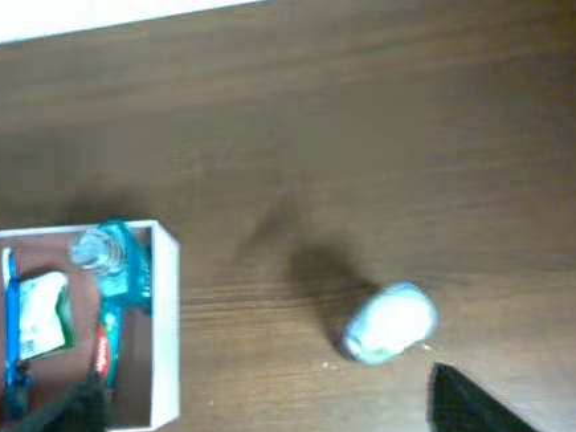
### Without touching the camera, which way should the teal-capped bottle seen at (106,251) be moved sideways so that it's centred horizontally in the frame?
Right

### To bring the small bottle seen at (392,322) into line with the stationary gripper, toward which side of the picture should it be moved?
Left

### Which way, up or down in the image, would the small bottle seen at (392,322) have to slide to end up at the teal-capped bottle seen at (106,251)?
Up

### If the gripper moves 10 cm straight forward, do its fingertips undershoot the position level with the teal-capped bottle seen at (106,251)?
Yes

